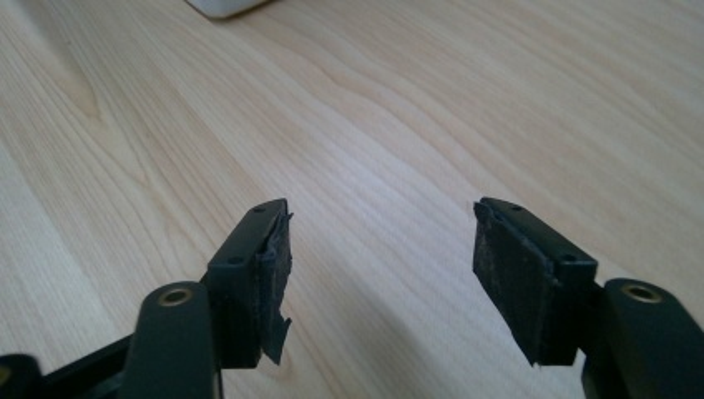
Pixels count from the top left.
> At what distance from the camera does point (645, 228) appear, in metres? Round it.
roughly 0.17 metres
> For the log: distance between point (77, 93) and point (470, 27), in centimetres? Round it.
roughly 23 centimetres
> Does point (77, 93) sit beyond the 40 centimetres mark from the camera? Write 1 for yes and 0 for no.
0
